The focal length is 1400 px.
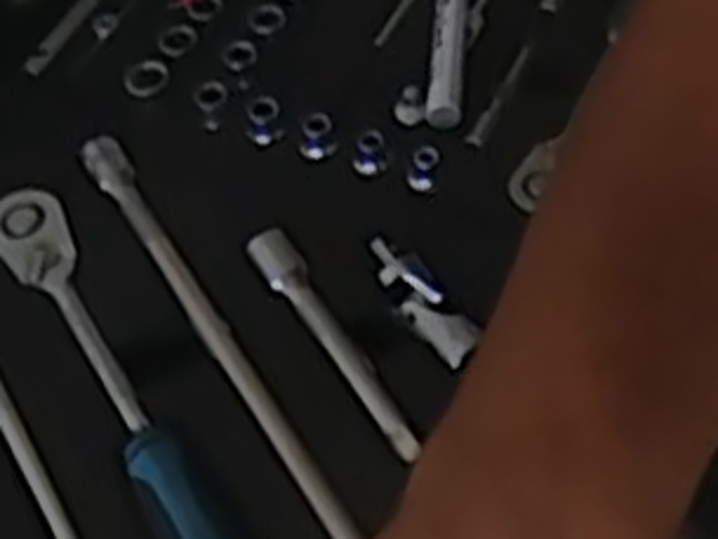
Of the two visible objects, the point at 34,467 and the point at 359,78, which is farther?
the point at 359,78

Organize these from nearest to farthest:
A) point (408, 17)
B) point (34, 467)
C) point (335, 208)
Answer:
point (34, 467) < point (335, 208) < point (408, 17)

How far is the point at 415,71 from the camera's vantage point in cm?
62.7

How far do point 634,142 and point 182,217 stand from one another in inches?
11.84

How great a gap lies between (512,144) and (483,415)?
326 millimetres

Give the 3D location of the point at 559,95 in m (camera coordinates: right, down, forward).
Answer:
(0.087, -0.075, 0.607)

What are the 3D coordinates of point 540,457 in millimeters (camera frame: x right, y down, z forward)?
(34, 35, 259)

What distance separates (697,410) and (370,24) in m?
0.386

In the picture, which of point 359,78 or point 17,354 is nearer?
point 17,354

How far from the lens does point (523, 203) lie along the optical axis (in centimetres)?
57.4

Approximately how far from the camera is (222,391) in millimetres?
536

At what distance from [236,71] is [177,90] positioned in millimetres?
27

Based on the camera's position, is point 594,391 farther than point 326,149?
No

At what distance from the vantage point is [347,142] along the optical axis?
600 millimetres

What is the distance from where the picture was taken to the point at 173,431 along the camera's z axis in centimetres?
51.8

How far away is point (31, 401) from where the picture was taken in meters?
0.541

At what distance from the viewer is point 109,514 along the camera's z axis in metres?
0.505

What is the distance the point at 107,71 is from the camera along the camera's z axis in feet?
2.107

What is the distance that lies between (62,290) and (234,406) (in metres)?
0.092

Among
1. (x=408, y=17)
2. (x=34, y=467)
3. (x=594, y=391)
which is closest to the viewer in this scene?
(x=594, y=391)

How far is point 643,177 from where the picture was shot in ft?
1.018

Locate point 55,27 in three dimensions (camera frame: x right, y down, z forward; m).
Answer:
(-0.143, -0.114, 0.667)

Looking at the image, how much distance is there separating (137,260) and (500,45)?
0.189 meters
